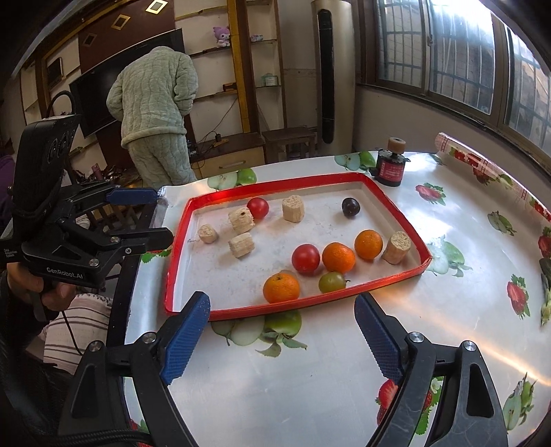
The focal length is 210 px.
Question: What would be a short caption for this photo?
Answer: Robot gripper facing a tray of produce

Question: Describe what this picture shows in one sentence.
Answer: A gripper reaches over a table with a fruit-patterned cover, where a white tray with a red rim holds small round produce and beige chunks, while a person in a pale green outfit stands with their back turned in the background.

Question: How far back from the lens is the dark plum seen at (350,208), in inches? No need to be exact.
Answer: approximately 11 inches

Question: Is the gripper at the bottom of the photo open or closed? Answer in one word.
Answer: Open

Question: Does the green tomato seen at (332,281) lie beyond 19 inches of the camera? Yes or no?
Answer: no

